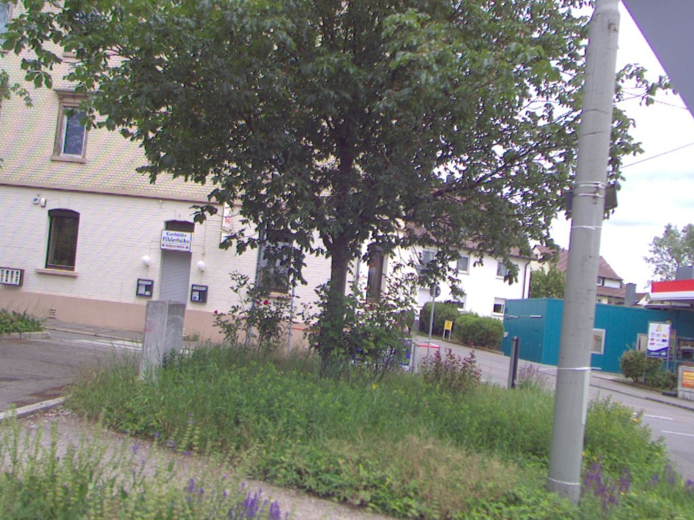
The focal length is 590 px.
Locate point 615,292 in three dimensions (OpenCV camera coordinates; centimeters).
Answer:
(3383, 399, 7420)

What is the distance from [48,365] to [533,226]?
24.7 feet

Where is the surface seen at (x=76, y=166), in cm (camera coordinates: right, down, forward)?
(-864, -285, 1891)

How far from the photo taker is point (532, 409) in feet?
22.0

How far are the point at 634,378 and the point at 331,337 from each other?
787 inches

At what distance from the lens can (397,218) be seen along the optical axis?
7361 millimetres

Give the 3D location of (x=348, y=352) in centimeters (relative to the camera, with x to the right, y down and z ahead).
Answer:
(2, 119, 778)

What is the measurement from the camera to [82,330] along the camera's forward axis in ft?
55.5

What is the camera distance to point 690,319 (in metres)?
33.7

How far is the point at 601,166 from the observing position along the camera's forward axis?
15.7 feet

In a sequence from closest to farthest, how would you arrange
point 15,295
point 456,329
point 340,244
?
point 340,244
point 15,295
point 456,329

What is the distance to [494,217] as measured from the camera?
7.71 meters

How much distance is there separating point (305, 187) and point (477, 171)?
2286mm

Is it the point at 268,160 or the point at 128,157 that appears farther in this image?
the point at 128,157

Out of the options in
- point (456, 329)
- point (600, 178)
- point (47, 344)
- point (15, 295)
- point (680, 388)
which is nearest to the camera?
point (600, 178)

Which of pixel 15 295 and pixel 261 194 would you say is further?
pixel 15 295

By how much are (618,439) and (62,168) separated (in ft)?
60.3

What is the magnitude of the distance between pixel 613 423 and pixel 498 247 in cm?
237

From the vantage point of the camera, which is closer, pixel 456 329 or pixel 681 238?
pixel 456 329

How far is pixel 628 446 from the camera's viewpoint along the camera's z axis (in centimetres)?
613

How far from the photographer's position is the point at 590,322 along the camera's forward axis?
466 cm

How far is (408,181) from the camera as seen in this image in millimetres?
6858

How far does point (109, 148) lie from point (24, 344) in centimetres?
932
